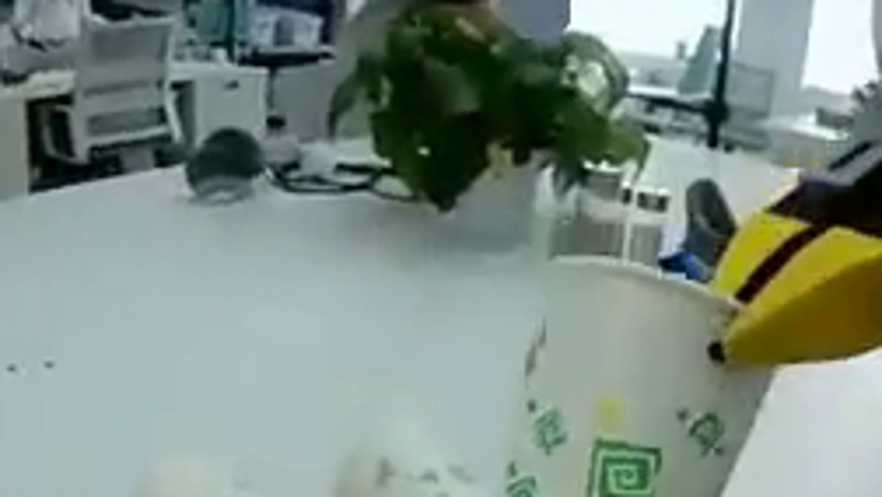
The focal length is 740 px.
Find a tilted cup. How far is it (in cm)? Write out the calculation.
Position in the image: (617, 442)
Endpoints: (517, 415), (734, 469)
Apparent size = √((734 − 517)² + (469 − 415)²) = 224 px
Real size ≈ 5.7 cm
Distance from the camera = focal length × real size ÷ apparent size = 740 × 5.7 ÷ 224 = 18.8 cm
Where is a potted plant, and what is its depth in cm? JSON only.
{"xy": [484, 110], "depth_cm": 79.8}
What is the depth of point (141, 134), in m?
2.703
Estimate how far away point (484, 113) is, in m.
0.801
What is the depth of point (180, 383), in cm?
53.5
